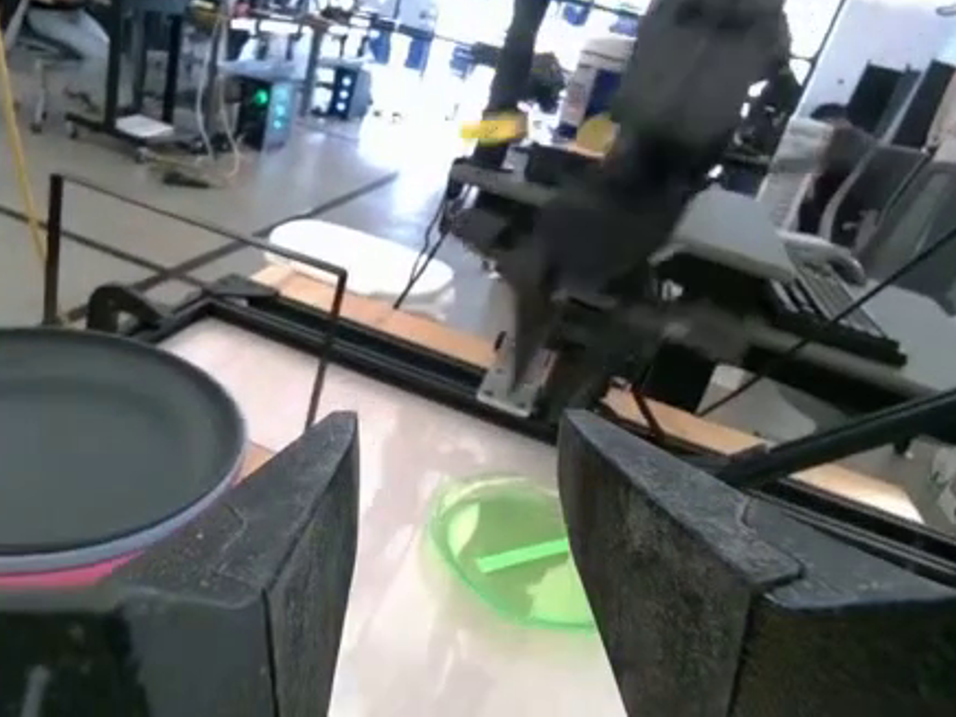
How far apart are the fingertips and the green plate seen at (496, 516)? 0.440 meters
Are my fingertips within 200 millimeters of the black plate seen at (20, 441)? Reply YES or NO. NO
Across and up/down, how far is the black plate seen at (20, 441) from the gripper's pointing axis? left: 0.222 meters / down: 0.138 meters
